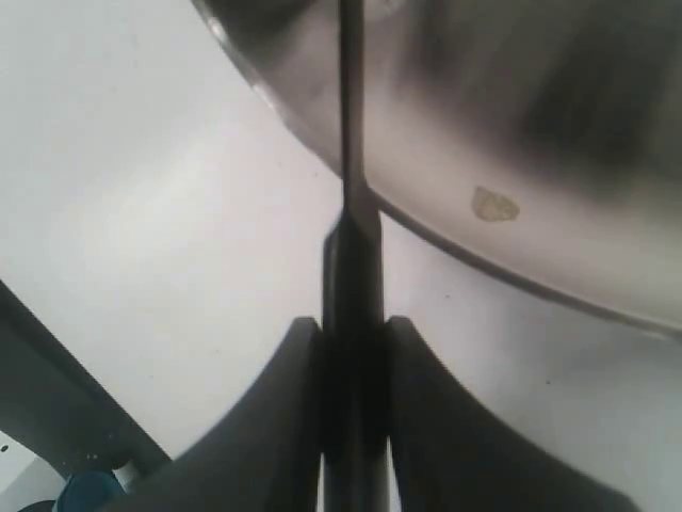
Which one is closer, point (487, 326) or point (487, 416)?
point (487, 416)

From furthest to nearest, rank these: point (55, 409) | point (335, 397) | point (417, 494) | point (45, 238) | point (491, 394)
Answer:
1. point (55, 409)
2. point (45, 238)
3. point (491, 394)
4. point (335, 397)
5. point (417, 494)

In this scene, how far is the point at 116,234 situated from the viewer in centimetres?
16.9

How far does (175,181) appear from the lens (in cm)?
15.3

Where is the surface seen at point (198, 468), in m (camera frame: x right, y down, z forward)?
(-0.018, 0.030, 0.067)

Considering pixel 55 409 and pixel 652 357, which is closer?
pixel 652 357

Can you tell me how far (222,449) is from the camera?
72mm

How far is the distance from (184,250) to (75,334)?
70 millimetres

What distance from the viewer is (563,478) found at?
2.39 inches

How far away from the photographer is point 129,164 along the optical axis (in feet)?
0.517

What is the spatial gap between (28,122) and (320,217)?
0.338 ft

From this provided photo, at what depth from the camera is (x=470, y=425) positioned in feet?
0.247

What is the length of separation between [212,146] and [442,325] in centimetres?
7.8

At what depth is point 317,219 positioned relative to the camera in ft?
0.455

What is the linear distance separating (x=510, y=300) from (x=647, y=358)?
3.1cm

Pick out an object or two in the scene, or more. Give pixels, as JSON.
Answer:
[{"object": "plate", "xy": [554, 204]}, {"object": "knife", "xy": [352, 245]}]

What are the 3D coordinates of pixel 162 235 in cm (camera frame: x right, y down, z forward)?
(-5.4, 0.1, 16.2)

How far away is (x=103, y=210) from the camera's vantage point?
0.168 meters
